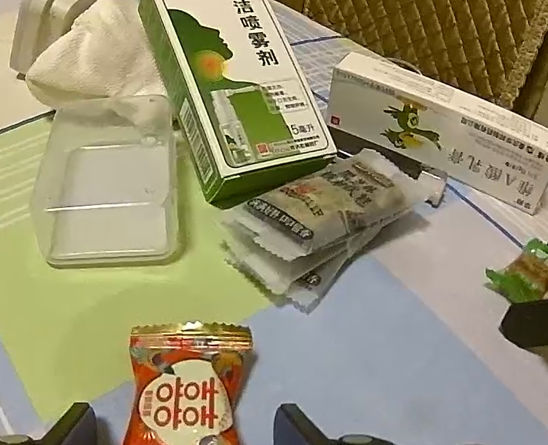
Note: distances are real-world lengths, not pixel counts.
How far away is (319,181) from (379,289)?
0.050 metres

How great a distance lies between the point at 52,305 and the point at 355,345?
11.4 cm

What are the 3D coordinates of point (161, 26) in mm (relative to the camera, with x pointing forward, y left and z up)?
(238, 49, 92)

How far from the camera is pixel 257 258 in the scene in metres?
0.204

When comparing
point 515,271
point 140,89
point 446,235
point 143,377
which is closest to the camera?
point 143,377

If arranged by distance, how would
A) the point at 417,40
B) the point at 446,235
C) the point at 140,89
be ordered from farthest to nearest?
1. the point at 417,40
2. the point at 140,89
3. the point at 446,235

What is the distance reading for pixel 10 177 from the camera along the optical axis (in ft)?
0.789

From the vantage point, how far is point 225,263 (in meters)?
0.216

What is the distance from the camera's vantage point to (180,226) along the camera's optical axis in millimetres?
229

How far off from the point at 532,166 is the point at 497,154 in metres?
0.019

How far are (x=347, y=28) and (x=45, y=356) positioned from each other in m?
0.824

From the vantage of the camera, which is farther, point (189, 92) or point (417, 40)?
point (417, 40)

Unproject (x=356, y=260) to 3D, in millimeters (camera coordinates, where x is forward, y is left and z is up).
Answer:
(227, -35, -15)

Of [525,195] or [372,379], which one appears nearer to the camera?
[372,379]

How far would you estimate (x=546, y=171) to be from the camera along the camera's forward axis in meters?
0.253

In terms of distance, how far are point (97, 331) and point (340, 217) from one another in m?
0.101

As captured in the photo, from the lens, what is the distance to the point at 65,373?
0.169m

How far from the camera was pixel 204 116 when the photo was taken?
224mm

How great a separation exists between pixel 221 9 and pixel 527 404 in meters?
0.216

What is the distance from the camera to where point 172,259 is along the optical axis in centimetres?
21.4

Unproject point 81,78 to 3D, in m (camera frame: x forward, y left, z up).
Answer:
(0.257, 0.095, 0.075)

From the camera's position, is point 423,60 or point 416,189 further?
point 423,60

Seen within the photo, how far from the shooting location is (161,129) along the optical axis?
274 mm
